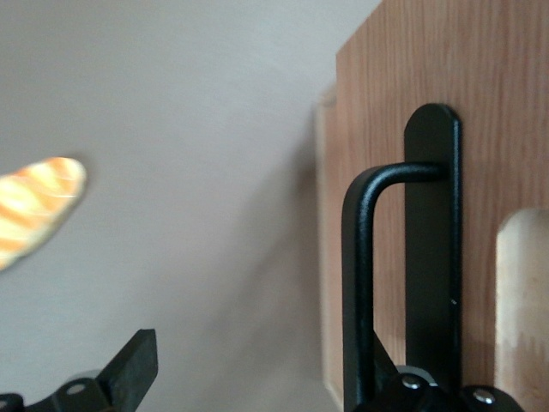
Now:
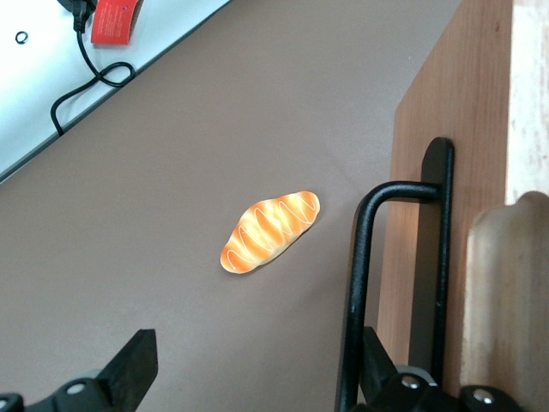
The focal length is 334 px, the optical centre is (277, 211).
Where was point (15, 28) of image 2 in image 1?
out of view
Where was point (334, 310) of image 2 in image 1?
[126, 285]
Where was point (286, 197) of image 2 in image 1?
[27, 172]
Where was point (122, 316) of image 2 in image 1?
out of view
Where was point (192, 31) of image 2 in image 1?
out of view
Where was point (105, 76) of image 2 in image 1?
out of view
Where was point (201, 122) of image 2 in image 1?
out of view
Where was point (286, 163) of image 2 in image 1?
[27, 124]
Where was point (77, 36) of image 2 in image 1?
out of view
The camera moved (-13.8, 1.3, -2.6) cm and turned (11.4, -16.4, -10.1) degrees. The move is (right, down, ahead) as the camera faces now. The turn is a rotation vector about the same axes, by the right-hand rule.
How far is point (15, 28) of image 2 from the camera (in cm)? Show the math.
In image 1: out of view, so can't triangulate
Estimated depth ≈ 42.9 cm
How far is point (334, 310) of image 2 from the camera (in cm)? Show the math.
In image 1: (126, 285)
Lens distortion: small
Corrected for the turn = (126, 285) rotated by (-11.4, 16.4, 10.1) degrees = (209, 329)
Parallax in x = 209 - 334 = -125 px
Pixels from centre = 209 - 277 = -68 px
Depth = (focal length · move right - pixels from centre · move ahead) / parallax = (334 · (-13.8) - (-68) · (-2.6)) / (-125) = (-4609.2 - 176.8) / (-125) = -4786 / (-125) = 38.3 cm
